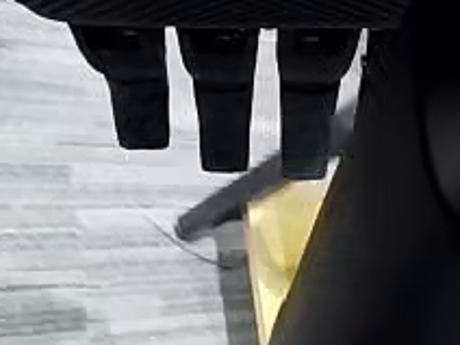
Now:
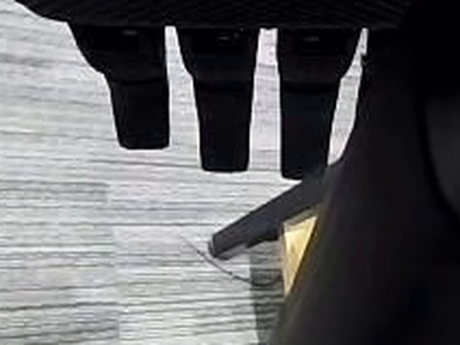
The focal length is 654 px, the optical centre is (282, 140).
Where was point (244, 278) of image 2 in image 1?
[210, 260]
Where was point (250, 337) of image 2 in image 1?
[218, 318]
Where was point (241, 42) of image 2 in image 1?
on the gripper
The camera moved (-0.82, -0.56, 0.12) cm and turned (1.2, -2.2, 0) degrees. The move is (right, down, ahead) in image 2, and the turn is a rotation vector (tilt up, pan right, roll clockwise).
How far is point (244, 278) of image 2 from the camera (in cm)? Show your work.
Match in image 1: (210, 260)
Lens distortion: small
With the camera's turn undone = (210, 260) rotated by (-1.2, 2.2, 0) degrees = (235, 274)
Shift in x = 235 - 244 = -9 px, too small to triangulate
Estimated depth: about 66.7 cm
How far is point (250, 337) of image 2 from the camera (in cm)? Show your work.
Match in image 1: (218, 318)
Lens distortion: small
With the camera's turn undone = (218, 318) rotated by (-1.2, 2.2, 0) degrees = (243, 332)
Shift in x = 243 - 250 = -7 px, too small to triangulate
Estimated depth: about 65.5 cm
